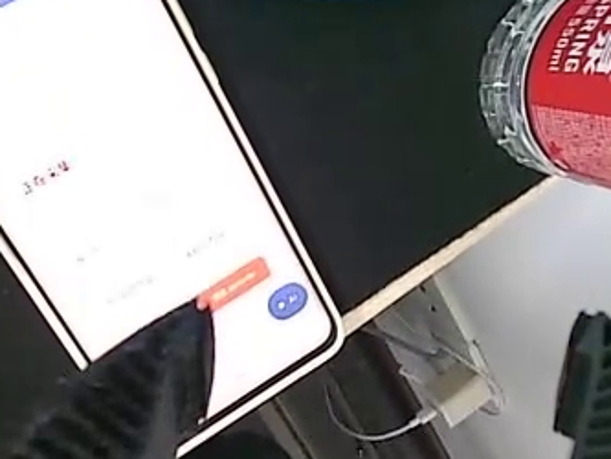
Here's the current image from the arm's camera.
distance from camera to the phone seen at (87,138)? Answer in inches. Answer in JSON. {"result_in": 9.2}
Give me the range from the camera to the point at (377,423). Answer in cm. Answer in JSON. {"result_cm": 122.6}
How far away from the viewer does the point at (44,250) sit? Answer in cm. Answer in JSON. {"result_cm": 23.7}
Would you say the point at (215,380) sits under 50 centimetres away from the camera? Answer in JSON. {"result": true}
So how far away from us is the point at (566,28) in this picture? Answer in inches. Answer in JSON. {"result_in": 9.5}
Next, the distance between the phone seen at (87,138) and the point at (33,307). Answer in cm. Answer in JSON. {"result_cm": 5.2}
